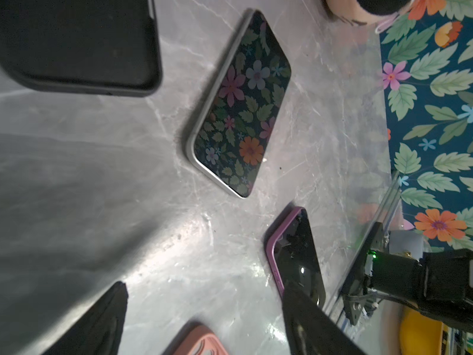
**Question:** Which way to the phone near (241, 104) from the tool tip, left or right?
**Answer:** Right

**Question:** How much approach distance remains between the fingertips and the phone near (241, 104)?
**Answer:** 11.2 cm

